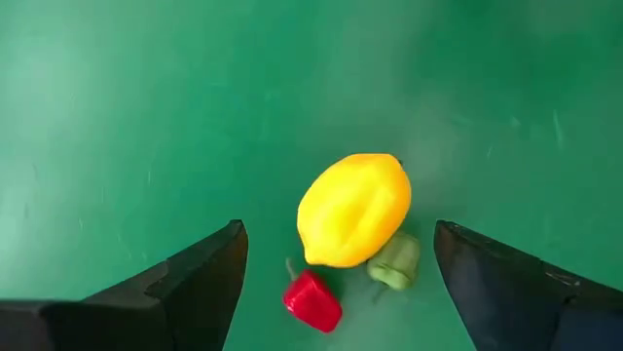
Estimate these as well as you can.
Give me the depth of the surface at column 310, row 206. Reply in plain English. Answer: Estimated at 13.9 cm.
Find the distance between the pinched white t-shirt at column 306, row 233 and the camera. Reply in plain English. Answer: The camera can't see the pinched white t-shirt from here.
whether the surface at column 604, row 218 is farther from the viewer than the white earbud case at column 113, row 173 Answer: There isn't a white earbud case in this view.
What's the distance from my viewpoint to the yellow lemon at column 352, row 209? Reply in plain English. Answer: 13.3 cm or so.
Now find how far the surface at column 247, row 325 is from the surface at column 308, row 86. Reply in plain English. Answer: Roughly 14.6 cm in a straight line.
